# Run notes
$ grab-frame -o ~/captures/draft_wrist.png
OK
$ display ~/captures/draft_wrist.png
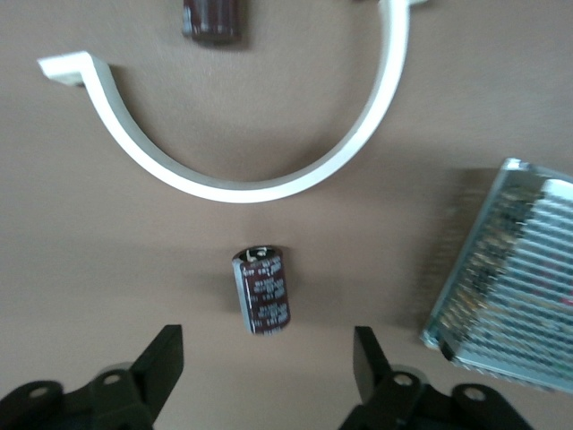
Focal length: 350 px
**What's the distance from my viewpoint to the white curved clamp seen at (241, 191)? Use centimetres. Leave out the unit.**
18.7

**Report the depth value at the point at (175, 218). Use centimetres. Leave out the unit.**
21.5

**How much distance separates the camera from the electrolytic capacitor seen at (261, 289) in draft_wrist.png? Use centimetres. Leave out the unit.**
20.0

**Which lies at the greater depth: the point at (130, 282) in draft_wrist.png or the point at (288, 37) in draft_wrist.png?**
point at (130, 282) in draft_wrist.png

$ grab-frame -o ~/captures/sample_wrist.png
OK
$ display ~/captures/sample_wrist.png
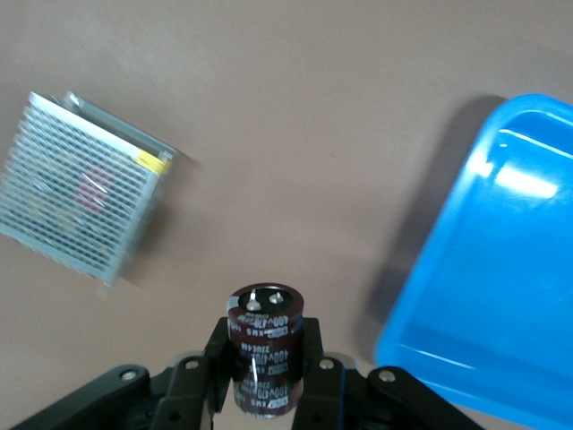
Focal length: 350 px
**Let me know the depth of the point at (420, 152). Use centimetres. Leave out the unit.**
29.1

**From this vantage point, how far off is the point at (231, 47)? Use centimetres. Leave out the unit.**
27.0

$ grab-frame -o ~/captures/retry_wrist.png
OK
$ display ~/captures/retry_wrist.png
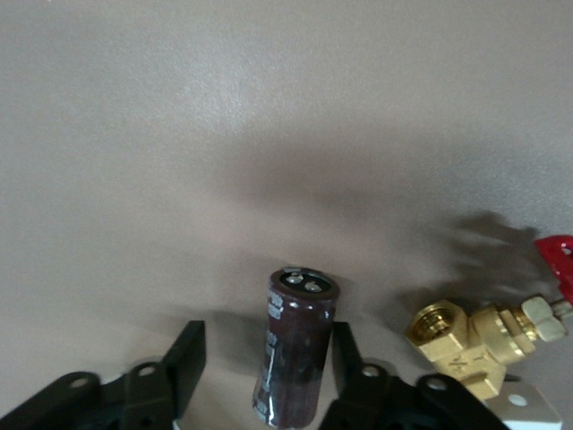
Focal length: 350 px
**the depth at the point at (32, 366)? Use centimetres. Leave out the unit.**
18.0

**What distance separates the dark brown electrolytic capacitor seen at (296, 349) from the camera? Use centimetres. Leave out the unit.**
13.4

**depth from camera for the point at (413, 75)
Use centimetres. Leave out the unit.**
13.6

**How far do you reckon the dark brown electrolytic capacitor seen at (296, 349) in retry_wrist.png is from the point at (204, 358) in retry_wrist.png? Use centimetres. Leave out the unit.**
5.0

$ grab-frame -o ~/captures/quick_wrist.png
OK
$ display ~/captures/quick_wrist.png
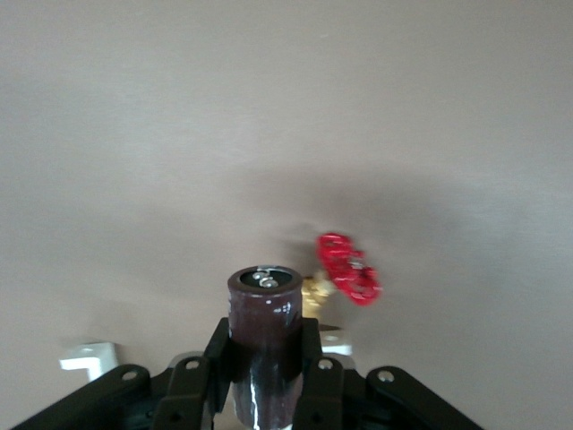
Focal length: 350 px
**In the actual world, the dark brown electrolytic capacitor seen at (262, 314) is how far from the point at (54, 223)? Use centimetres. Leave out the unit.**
19.9

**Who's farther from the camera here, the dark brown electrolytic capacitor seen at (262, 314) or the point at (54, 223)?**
point at (54, 223)

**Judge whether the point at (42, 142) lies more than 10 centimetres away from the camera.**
yes

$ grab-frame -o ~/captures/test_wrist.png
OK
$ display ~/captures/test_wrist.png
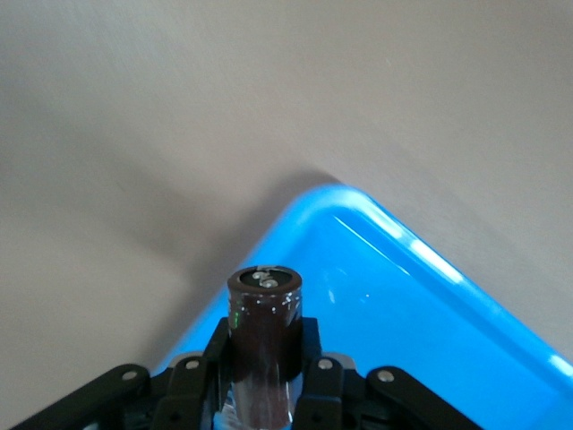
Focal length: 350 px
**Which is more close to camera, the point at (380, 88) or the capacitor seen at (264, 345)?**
capacitor seen at (264, 345)

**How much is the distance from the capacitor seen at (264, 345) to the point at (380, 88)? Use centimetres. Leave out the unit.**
17.8

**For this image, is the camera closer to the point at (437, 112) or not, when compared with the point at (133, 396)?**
no

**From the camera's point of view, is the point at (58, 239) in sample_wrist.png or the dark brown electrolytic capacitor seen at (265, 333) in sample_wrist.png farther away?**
point at (58, 239) in sample_wrist.png

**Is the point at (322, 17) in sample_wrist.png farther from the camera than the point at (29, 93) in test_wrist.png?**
yes

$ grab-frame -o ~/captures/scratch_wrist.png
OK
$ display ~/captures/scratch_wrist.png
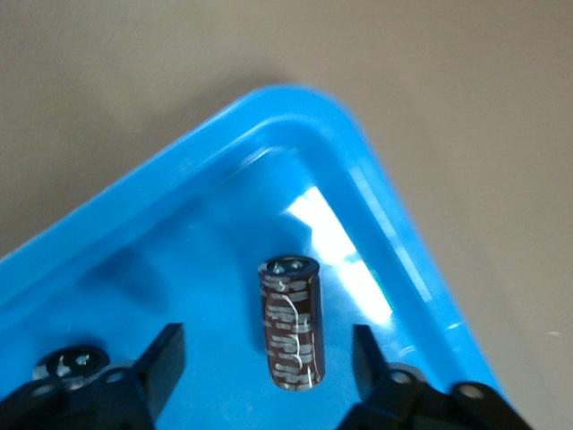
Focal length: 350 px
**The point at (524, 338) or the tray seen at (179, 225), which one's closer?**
tray seen at (179, 225)

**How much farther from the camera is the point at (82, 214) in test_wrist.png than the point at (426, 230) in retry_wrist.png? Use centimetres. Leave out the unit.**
8.0

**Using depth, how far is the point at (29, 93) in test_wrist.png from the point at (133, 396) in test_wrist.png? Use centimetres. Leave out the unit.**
20.1

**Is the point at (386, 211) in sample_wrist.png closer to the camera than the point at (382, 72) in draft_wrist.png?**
no

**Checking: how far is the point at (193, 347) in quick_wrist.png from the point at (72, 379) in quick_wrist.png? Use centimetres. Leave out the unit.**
9.9

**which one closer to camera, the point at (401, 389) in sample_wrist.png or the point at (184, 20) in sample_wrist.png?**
point at (401, 389) in sample_wrist.png

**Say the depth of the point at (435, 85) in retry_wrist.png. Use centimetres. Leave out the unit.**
13.6

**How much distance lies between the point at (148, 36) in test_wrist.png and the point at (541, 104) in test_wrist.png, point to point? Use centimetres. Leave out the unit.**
26.4

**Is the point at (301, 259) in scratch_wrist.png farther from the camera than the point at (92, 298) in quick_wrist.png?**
no

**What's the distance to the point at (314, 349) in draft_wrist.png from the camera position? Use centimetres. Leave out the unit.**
24.0

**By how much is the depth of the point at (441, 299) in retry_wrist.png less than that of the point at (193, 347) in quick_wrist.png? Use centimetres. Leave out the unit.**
10.3

